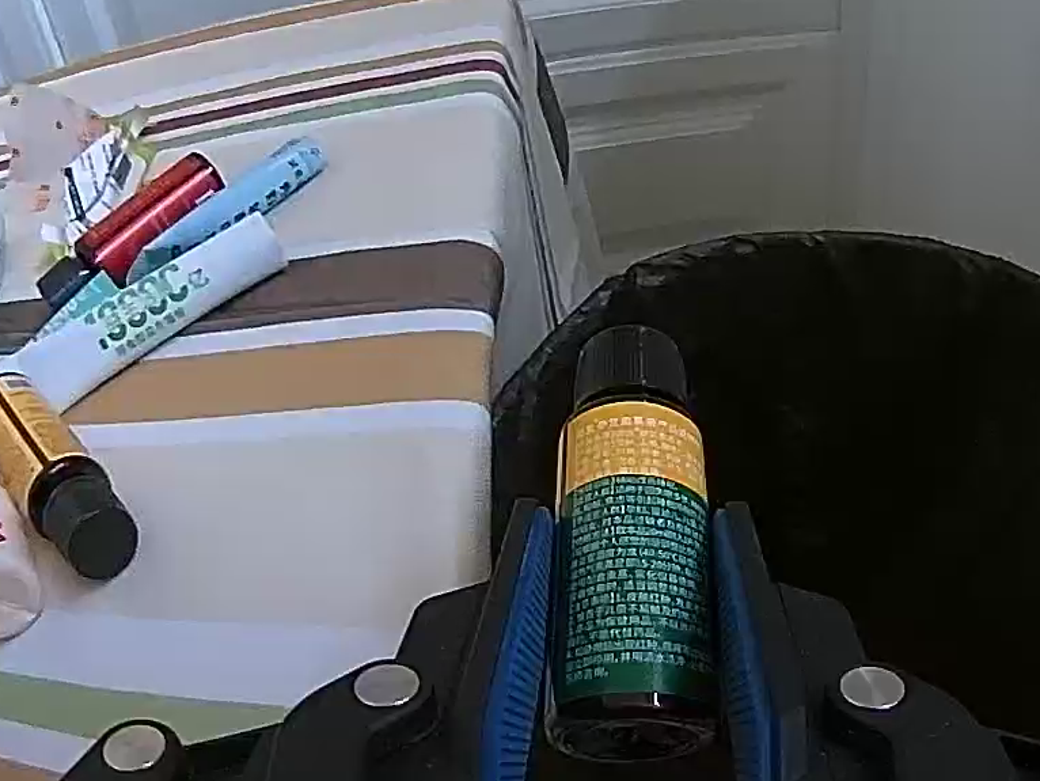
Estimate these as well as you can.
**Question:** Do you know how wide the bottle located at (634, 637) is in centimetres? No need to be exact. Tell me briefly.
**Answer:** Close to 2 cm.

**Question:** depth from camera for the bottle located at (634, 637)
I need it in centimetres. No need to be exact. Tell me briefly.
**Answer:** The depth is 10 cm.

